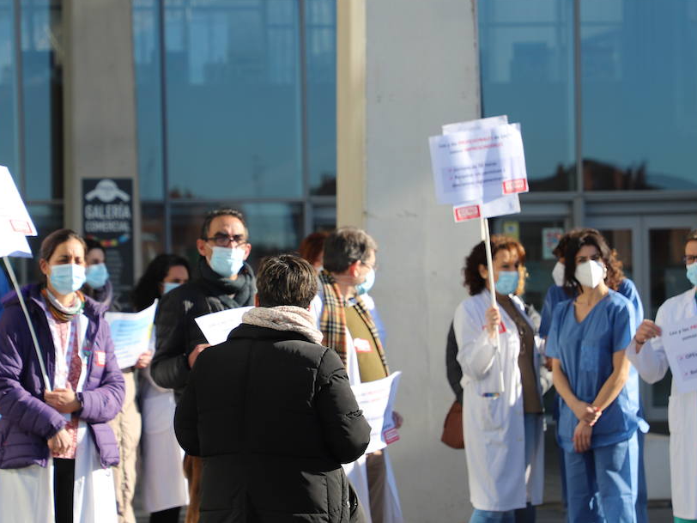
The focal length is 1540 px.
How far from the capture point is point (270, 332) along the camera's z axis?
5.24 m

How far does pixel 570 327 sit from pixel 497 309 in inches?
15.4

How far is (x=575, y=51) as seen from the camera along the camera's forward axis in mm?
18685

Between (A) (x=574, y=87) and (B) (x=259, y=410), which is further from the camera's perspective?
(A) (x=574, y=87)

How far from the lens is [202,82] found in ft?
59.2

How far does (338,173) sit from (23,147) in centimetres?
753

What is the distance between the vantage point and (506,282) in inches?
337

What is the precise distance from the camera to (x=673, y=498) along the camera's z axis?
7532 mm

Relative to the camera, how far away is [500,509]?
7.92m

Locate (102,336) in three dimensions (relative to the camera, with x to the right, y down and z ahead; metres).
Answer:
(-1.10, 0.33, 6.88)

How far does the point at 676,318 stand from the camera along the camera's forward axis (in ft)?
25.0

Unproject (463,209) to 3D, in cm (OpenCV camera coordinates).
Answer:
(63, -28, 836)

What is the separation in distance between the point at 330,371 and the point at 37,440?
1887 mm

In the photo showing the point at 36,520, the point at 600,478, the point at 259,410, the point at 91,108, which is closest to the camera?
the point at 259,410

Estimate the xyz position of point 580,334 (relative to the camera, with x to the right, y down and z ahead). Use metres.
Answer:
(1.19, 0.37, 7.89)

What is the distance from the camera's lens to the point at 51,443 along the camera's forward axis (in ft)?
21.4

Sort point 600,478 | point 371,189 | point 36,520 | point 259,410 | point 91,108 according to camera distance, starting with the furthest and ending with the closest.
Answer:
point 91,108, point 371,189, point 600,478, point 36,520, point 259,410

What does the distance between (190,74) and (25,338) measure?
1170cm

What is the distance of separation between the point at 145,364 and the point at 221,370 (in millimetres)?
3603

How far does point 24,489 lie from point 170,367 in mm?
825

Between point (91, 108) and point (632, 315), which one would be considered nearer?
point (632, 315)

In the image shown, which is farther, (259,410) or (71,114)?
(71,114)

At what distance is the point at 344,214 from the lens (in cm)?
1087
